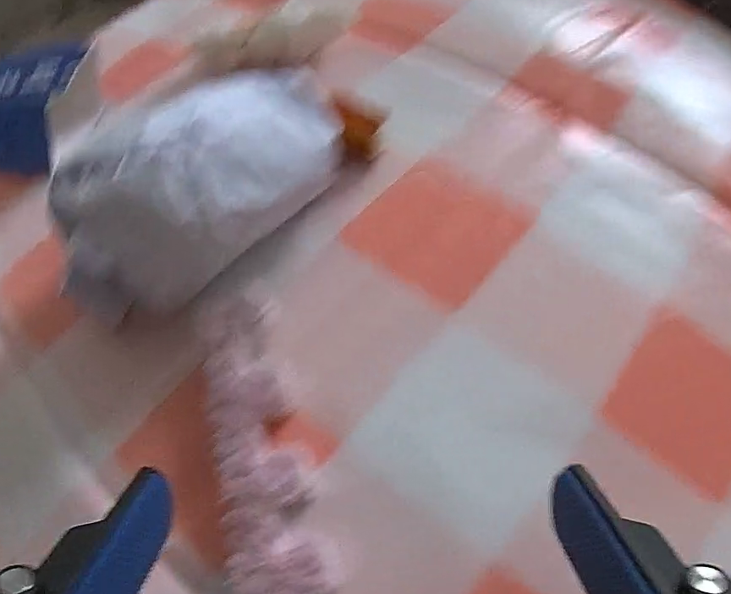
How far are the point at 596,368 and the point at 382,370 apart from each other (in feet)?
0.239

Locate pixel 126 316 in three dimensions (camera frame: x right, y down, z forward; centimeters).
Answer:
(-9.2, 0.7, 18.7)

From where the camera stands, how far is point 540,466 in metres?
0.148

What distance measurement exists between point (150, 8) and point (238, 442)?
0.360 meters

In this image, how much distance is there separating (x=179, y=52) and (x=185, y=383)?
0.230 metres

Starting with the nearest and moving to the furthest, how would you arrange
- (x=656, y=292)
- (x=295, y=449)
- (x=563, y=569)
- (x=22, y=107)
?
(x=563, y=569) → (x=295, y=449) → (x=656, y=292) → (x=22, y=107)

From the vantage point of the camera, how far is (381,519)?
143mm

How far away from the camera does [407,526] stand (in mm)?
142

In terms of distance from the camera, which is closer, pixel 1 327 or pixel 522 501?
pixel 522 501

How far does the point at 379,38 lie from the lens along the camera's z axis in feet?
0.897

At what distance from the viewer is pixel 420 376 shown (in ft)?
0.549

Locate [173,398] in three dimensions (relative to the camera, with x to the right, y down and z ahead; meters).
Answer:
(-0.066, 0.034, 0.169)

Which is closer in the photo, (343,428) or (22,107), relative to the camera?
(343,428)

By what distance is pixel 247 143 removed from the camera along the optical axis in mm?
160

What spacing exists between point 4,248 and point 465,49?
10.37 inches

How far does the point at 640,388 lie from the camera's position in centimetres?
15.8

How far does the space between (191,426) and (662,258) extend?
7.36 inches

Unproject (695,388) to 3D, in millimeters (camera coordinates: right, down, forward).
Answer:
(116, 30, 155)

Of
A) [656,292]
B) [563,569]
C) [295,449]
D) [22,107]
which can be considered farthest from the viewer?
[22,107]

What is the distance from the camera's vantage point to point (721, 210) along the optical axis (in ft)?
0.639

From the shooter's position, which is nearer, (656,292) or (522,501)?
(522,501)

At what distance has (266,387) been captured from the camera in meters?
0.163

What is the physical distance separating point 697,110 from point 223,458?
0.922ft
